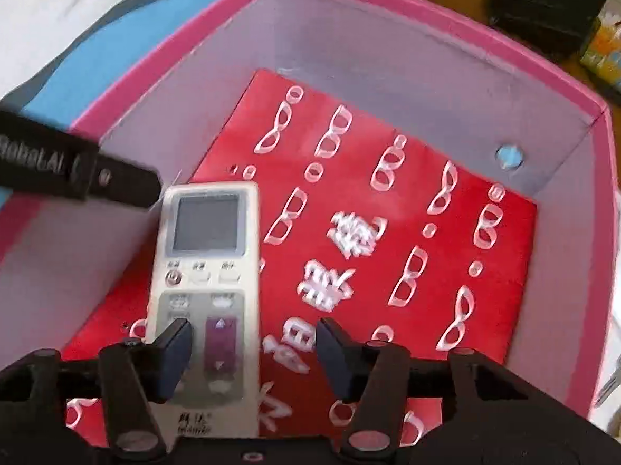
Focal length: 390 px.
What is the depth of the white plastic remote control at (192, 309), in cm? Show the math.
Real size ≈ 5.3 cm
Endpoints: (147, 309), (258, 310)
Apparent size = √((258 − 147)² + (310 − 309)²) = 111 px
Depth = focal length × real size / apparent size = 390 × 5.3 / 111 = 18.6 cm
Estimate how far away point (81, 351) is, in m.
0.182
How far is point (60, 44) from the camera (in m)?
0.322
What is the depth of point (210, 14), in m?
0.172
